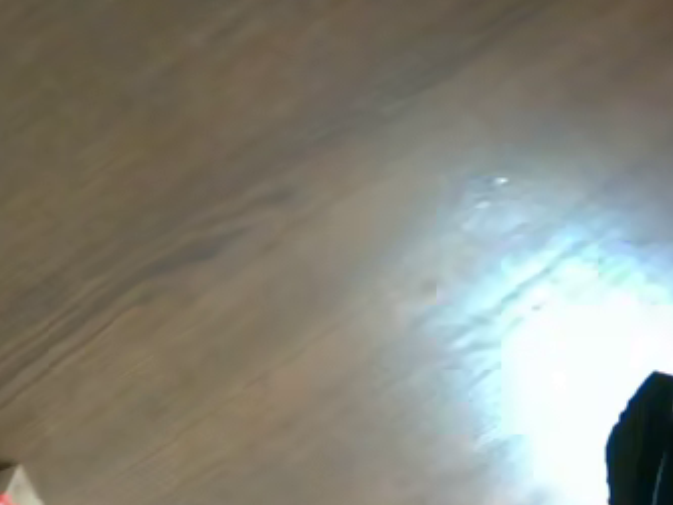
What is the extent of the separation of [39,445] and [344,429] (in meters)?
0.170

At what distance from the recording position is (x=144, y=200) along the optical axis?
33.3 centimetres

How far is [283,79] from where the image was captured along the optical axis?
33.8 cm

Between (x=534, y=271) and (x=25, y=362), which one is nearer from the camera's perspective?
(x=25, y=362)

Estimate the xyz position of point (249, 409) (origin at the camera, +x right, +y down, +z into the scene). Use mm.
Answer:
(-49, 87, 367)

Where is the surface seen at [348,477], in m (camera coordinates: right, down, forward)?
(0.005, 0.129, 0.389)

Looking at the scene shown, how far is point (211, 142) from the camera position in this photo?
13.19 inches

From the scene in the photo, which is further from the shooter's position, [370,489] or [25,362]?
[370,489]

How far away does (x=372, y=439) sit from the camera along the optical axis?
387 millimetres

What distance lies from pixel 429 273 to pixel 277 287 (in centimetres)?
8.5

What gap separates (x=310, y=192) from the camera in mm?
352

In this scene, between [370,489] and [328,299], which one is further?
[370,489]

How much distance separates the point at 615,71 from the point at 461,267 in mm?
135

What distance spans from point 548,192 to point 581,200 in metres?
0.020

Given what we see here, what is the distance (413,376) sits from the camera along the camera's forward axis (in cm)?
38.5

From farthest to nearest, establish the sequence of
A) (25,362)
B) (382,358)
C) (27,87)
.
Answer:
(382,358), (25,362), (27,87)

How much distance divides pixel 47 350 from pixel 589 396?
31.0cm

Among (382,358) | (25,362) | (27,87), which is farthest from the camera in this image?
(382,358)

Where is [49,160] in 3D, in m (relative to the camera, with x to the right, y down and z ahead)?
(-0.147, -0.047, 0.318)

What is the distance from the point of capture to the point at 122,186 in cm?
32.9

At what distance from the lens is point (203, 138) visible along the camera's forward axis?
0.334 meters

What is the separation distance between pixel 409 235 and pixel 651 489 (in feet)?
0.916

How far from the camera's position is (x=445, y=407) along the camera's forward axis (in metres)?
0.393
